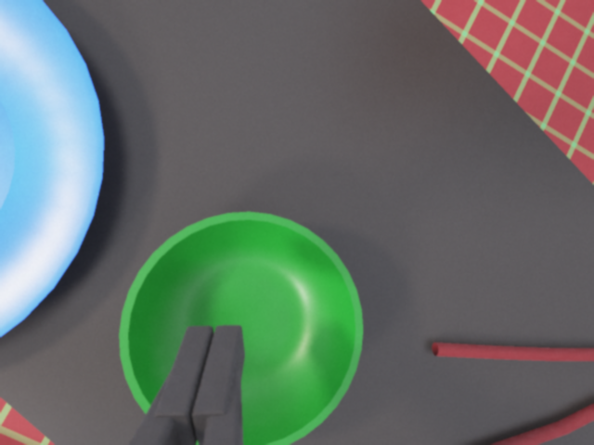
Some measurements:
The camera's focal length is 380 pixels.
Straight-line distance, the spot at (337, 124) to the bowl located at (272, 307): 91 millimetres.
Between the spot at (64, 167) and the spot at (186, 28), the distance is 82 millimetres.
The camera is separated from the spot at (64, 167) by 150 millimetres.
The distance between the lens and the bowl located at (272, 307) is 168 millimetres.
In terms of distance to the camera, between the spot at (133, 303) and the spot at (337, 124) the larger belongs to the spot at (337, 124).
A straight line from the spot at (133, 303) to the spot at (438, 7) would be 199 millimetres long.
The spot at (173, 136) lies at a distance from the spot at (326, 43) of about 86 millimetres.
